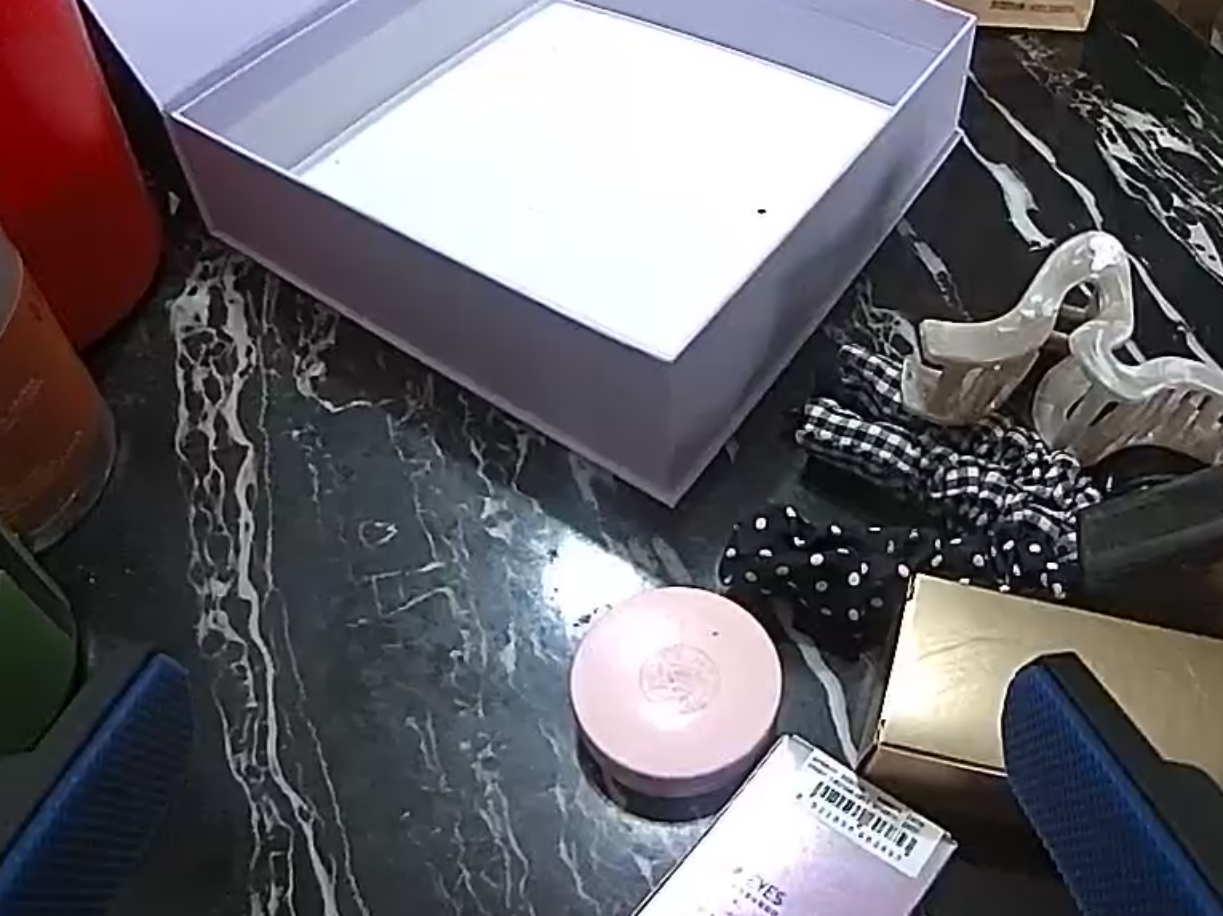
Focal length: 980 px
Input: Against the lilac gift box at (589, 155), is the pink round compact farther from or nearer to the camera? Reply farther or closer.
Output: closer
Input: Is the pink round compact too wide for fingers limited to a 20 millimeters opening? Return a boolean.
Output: true
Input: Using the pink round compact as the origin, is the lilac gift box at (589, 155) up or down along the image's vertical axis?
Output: up
